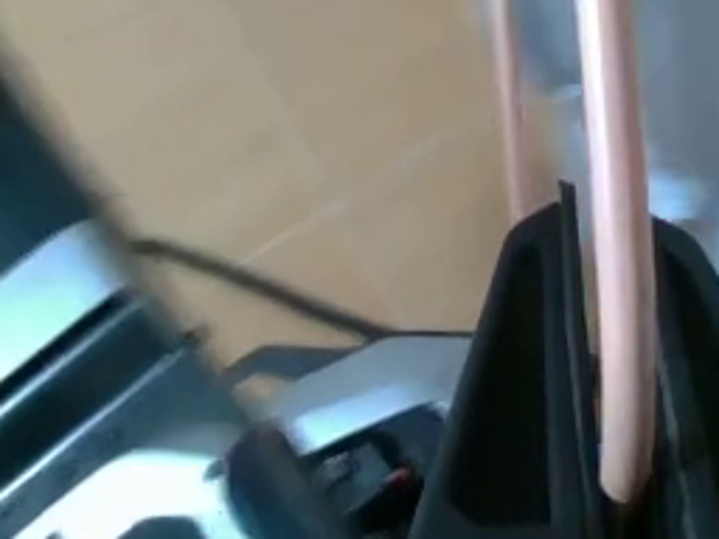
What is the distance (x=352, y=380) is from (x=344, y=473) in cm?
8.6

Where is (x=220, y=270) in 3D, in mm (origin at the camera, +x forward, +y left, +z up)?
(1302, 179, -3)

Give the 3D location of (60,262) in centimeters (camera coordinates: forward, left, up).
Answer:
(48.4, 14.3, 0.3)

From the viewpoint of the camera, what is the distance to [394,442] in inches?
33.25

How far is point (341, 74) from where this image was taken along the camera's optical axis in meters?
1.346

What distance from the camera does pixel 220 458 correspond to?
437 millimetres

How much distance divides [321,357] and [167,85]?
69.6 cm

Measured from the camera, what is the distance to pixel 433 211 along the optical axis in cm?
121.7

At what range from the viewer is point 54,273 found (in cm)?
48.3

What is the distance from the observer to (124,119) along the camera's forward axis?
1.456m

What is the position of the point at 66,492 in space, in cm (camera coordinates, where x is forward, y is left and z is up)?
(46.3, 13.5, -10.6)

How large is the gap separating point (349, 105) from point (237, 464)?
94.3 centimetres

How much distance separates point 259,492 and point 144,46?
46.75 inches

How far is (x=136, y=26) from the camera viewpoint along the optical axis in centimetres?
151.5

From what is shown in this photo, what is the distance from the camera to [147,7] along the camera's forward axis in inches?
59.87

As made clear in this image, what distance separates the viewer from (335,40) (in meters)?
1.371
